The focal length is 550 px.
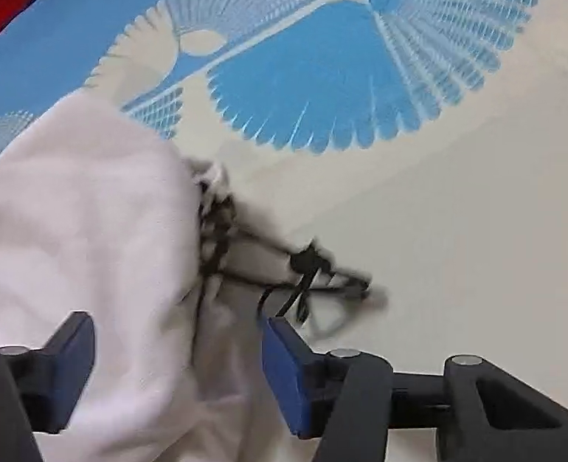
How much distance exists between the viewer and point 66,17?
0.637 meters

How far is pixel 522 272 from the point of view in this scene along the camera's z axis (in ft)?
0.751

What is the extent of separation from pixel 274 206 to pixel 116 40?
12.76 inches

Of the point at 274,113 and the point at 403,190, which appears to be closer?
the point at 403,190

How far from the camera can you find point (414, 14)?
339 mm

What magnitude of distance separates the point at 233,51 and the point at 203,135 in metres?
0.084

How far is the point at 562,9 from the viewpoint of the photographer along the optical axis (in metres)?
0.279

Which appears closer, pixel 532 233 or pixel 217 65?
pixel 532 233

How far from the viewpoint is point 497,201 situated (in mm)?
251

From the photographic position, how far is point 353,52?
0.351m

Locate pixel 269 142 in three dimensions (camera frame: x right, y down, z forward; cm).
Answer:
(-0.9, -5.5, 34.6)

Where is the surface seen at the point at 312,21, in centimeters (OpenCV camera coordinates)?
(2.5, -15.3, 38.8)

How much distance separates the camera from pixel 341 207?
0.294 m

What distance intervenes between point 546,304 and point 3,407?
211 millimetres

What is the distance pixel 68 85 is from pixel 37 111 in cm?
4.5

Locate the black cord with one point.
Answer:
(301,280)

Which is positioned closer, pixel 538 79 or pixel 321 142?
pixel 538 79

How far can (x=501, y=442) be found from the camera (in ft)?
0.222
